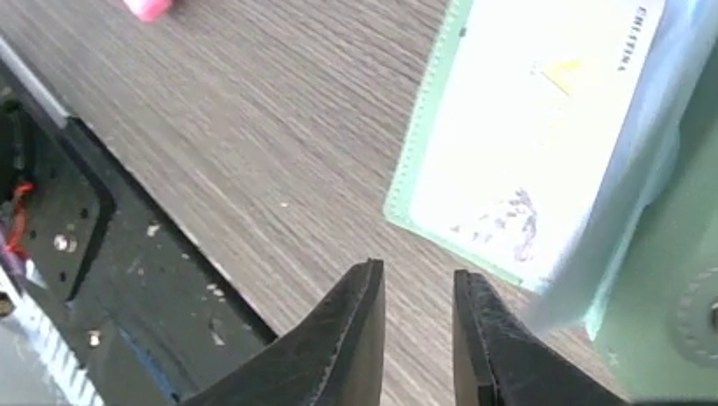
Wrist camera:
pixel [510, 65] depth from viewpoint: 233 millimetres
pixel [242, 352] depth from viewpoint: 329 millimetres
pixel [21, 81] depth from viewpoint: 469 millimetres
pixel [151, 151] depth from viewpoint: 379 millimetres
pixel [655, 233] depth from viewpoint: 199 millimetres
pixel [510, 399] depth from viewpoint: 80 millimetres
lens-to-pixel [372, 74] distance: 281 millimetres
